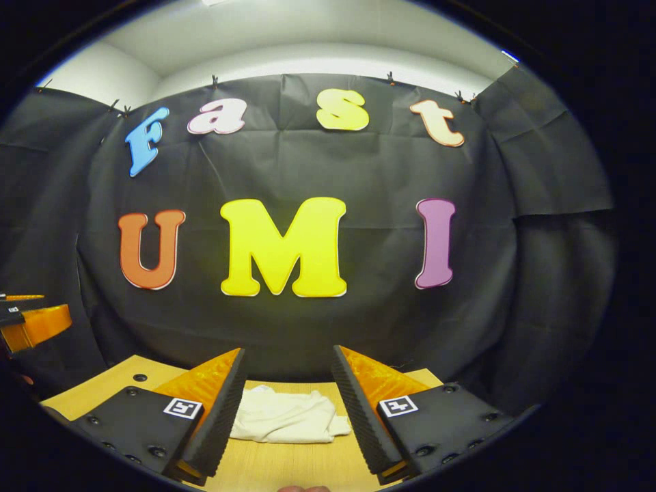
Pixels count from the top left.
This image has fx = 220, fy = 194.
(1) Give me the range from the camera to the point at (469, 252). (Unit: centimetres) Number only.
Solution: 64.6
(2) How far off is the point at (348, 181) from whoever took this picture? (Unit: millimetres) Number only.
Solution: 623
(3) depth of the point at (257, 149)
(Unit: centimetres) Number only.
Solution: 60.7
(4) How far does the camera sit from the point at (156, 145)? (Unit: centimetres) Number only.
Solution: 52.2
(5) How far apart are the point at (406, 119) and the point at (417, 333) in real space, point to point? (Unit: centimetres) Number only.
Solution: 86.8
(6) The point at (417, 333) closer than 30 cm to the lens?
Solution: nope
